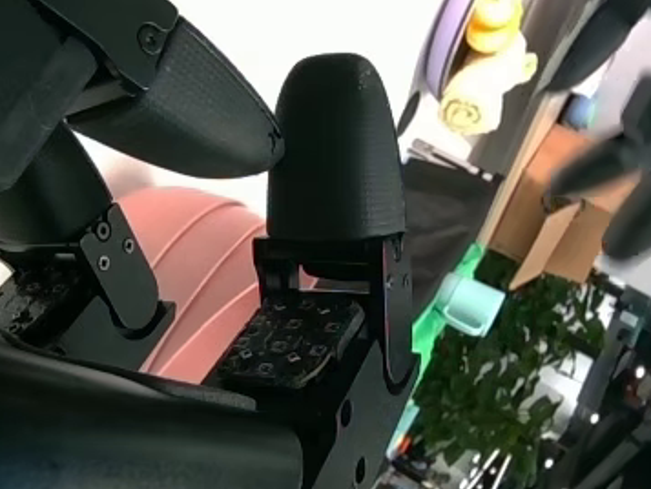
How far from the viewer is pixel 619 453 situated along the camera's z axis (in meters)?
5.011

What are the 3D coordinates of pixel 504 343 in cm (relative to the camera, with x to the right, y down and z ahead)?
(94.8, 52.8, 381.7)

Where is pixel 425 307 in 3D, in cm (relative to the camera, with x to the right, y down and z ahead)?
(14.9, 9.4, 107.1)

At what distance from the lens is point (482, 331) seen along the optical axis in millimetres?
1111

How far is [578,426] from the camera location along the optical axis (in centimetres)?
507.9

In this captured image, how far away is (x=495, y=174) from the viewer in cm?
118.8

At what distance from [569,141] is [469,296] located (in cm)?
121.6

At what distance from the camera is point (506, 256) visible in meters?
2.259

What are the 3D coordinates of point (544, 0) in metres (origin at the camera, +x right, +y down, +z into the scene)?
(0.554, -0.617, 1.830)

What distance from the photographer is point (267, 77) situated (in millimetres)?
478

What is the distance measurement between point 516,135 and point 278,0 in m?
1.452

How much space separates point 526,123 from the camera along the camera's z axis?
178.1 cm

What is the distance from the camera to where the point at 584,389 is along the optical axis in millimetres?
5058

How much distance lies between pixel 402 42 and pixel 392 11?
0.198ft

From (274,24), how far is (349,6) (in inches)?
4.58

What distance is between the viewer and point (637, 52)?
1.954 meters
